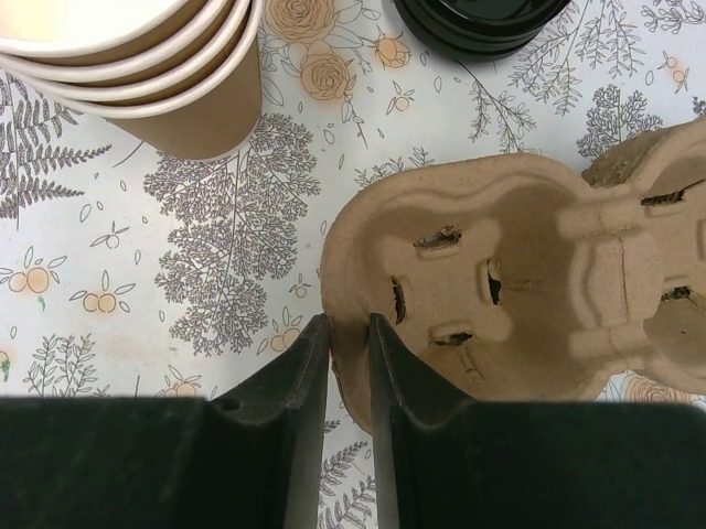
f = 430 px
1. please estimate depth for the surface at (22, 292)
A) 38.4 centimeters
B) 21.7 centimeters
B
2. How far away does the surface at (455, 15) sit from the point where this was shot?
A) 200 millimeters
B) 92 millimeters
A
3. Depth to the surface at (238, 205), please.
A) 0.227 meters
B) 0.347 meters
A
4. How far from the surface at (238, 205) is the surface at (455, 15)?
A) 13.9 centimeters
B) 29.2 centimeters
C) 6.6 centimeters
A
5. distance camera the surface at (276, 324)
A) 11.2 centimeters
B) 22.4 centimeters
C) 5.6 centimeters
B
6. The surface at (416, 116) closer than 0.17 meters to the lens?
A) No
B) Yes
A
